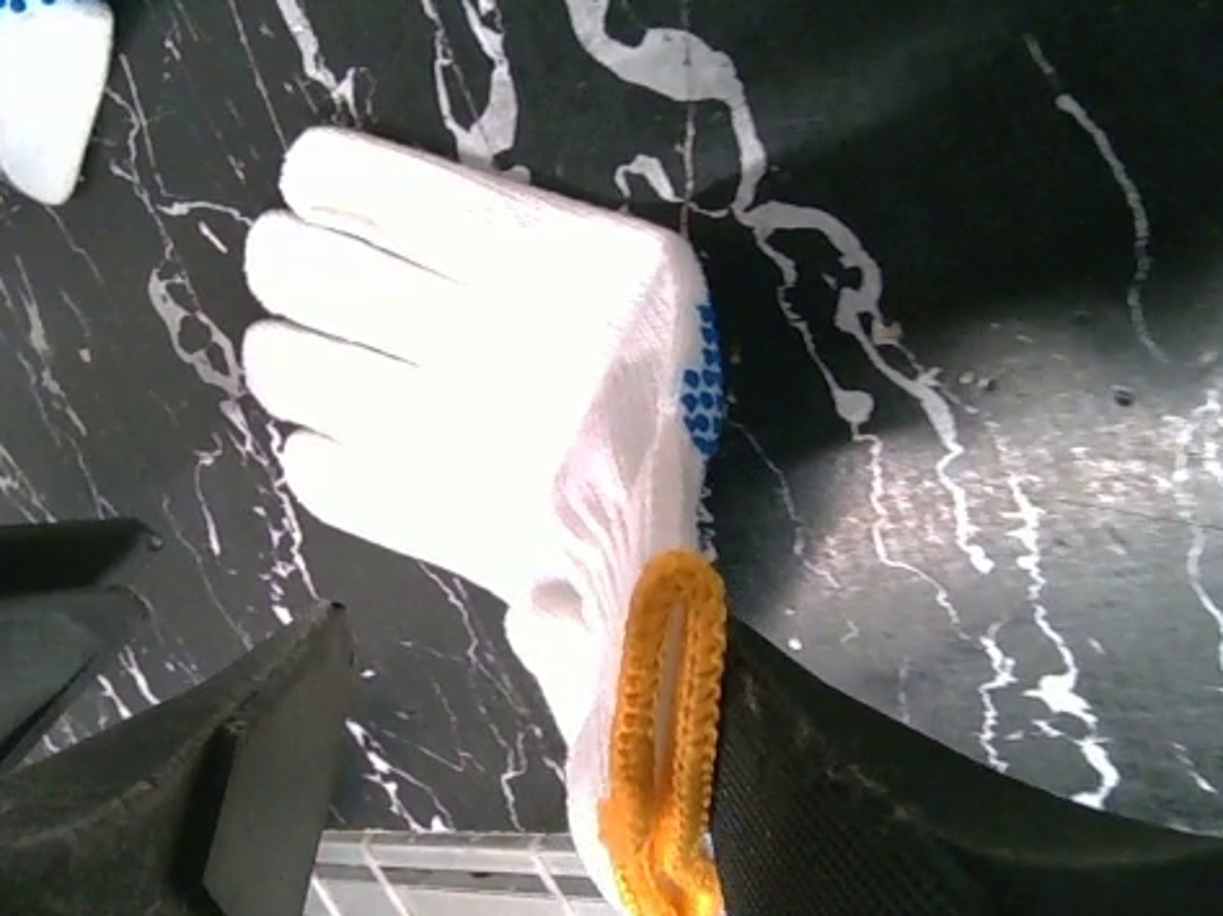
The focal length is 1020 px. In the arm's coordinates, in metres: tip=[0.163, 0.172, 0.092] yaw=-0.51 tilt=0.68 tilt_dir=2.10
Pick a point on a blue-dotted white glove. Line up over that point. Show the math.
Blue-dotted white glove: at (492, 350)
Where the gripper would land: (651, 516)
Error right in the image ≈ -0.061 m
Error up in the image ≈ 0.003 m
Image right, in the arm's axes = (cos(yaw), sin(yaw)) = (cos(-0.51), sin(-0.51)) = (0.873, -0.488)
Image up, in the arm's axes = (-sin(yaw), cos(yaw)) = (0.488, 0.873)
Move = error right × image right + error up × image up = -0.061 × (0.873, -0.488) + 0.003 × (0.488, 0.873) = (-0.052, 0.032) m
New position = tip + move = (0.163, 0.172) + (-0.052, 0.032) = (0.111, 0.204) m
Length of the move = √((-0.052)² + 0.032²) = 0.061 m
Lined up before moving (within 0.02 m)? 0.061 ≥ 0.02, so no
